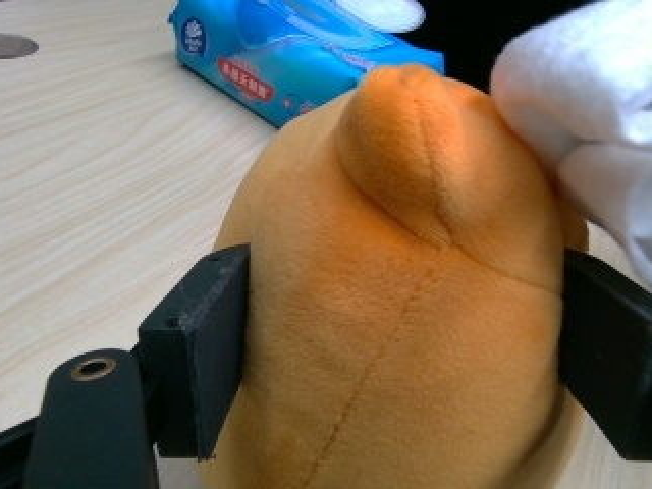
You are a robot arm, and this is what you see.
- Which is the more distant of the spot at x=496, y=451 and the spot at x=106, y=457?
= spot at x=496, y=451
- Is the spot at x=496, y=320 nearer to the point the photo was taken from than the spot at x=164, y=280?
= Yes.
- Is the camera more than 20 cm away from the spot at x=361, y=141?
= No.
